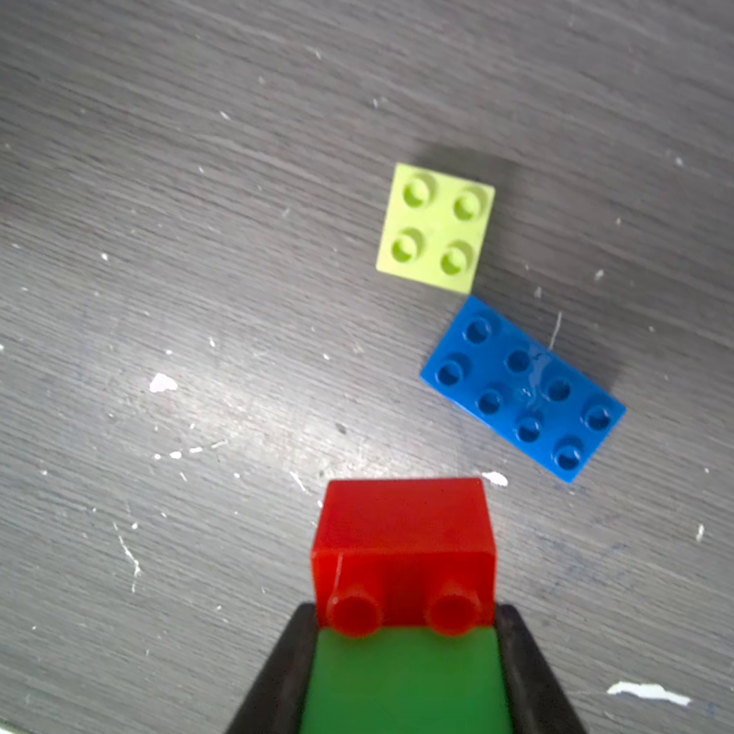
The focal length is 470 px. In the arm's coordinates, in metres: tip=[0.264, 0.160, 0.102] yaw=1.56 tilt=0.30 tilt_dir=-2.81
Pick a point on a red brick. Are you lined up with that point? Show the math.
Red brick: at (403, 539)
Spot straight below the gripper: (448, 449)
Error right in the picture ≈ -0.002 m
Error up in the picture ≈ 0.025 m (as if seen from straight overhead; perspective puts the point's pixel below the landing spot)
Picture right, in the arm's axes = (cos(yaw), sin(yaw)) = (cos(1.56), sin(1.56)) = (0.011, 1.000)
Picture up, in the arm's axes = (-sin(yaw), cos(yaw)) = (-1.000, 0.011)
Move = error right × picture right + error up × picture up = -0.002 × (0.011, 1.000) + 0.025 × (-1.000, 0.011) = (-0.025, -0.002) m
New position = tip + move = (0.264, 0.160) + (-0.025, -0.002) = (0.239, 0.158) m
Distance to move = √((-0.025)² + (-0.002)²) = 0.025 m
Lined up (within 0.02 m)? 0.025 ≥ 0.02, so no
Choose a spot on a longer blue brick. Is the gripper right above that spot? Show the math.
Longer blue brick: at (524, 388)
Spot straight below the gripper: (448, 449)
Error right in the picture ≈ 0.026 m
Error up in the picture ≈ 0.029 m
Picture right, in the arm's axes = (cos(yaw), sin(yaw)) = (cos(1.56), sin(1.56)) = (0.011, 1.000)
Picture up, in the arm's axes = (-sin(yaw), cos(yaw)) = (-1.000, 0.011)
Move = error right × picture right + error up × picture up = 0.026 × (0.011, 1.000) + 0.029 × (-1.000, 0.011) = (-0.029, 0.026) m
New position = tip + move = (0.264, 0.160) + (-0.029, 0.026) = (0.235, 0.186) m
Distance to move = √((-0.029)² + 0.026²) = 0.039 m
Lined up (within 0.02 m)? 0.039 ≥ 0.02, so no
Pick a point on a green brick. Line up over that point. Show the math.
Green brick: at (403, 692)
Spot straight below the gripper: (448, 449)
Error right in the picture ≈ -0.001 m
Error up in the picture ≈ 0.007 m (as if seen from straight overhead; perspective puts the point's pixel below the landing spot)
Picture right, in the arm's axes = (cos(yaw), sin(yaw)) = (cos(1.56), sin(1.56)) = (0.011, 1.000)
Picture up, in the arm's axes = (-sin(yaw), cos(yaw)) = (-1.000, 0.011)
Move = error right × picture right + error up × picture up = -0.001 × (0.011, 1.000) + 0.007 × (-1.000, 0.011) = (-0.007, -0.001) m
New position = tip + move = (0.264, 0.160) + (-0.007, -0.001) = (0.257, 0.159) m
Distance to move = √((-0.007)² + (-0.001)²) = 0.007 m
Lined up before the move (within 0.02 m)? 0.007 < 0.02, so yes
